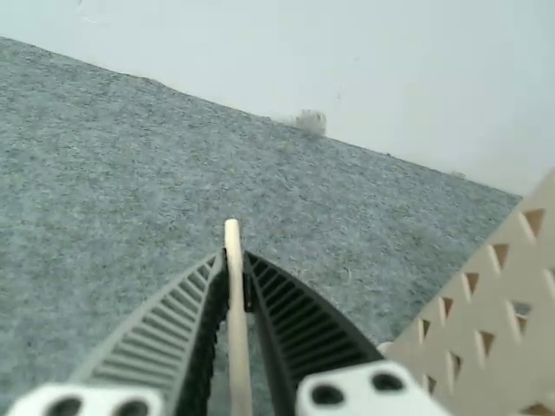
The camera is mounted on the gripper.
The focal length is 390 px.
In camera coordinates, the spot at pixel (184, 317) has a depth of 9 cm.
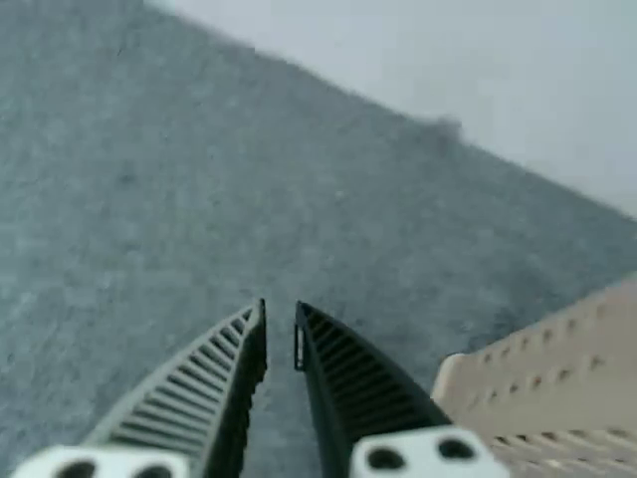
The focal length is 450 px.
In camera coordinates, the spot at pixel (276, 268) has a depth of 29 cm.
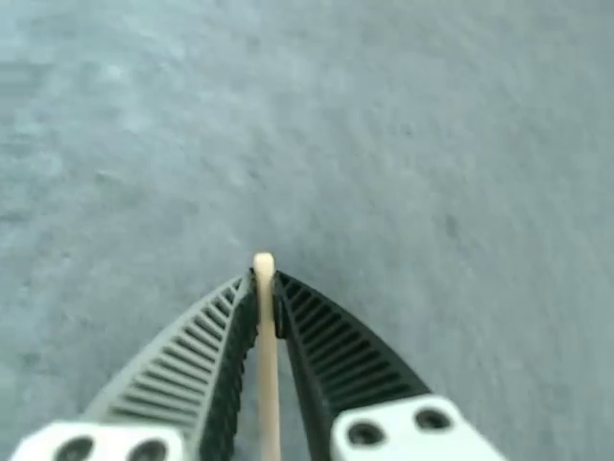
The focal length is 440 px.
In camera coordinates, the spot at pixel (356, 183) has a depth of 16 cm.
